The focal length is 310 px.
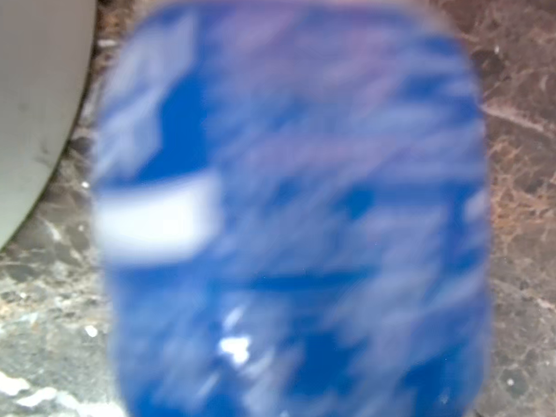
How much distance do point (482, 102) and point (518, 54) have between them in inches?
0.65

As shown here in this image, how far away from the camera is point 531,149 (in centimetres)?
8.5

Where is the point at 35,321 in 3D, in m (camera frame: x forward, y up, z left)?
(0.103, -0.033, 0.073)

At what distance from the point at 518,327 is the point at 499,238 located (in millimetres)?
29

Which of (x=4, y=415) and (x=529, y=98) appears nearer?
(x=529, y=98)

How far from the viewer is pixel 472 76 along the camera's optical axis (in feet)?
0.28

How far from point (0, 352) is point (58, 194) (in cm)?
5.0

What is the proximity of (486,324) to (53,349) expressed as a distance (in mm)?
137

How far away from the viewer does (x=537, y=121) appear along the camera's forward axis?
0.09 meters

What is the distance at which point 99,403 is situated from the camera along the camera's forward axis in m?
0.10

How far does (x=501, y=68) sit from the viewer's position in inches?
3.35

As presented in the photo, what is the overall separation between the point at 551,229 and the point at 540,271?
1.3cm

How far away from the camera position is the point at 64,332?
0.10 m

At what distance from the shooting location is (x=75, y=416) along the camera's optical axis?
4.10 inches

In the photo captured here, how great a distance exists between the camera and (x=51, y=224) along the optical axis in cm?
10.1

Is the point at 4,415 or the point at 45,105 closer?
the point at 45,105

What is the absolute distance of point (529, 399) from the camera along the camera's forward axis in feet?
0.29

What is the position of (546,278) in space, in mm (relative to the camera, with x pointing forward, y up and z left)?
(87, -21, -87)

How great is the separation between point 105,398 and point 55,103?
8.3cm

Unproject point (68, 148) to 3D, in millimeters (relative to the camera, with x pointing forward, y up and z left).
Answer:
(98, 16, 59)
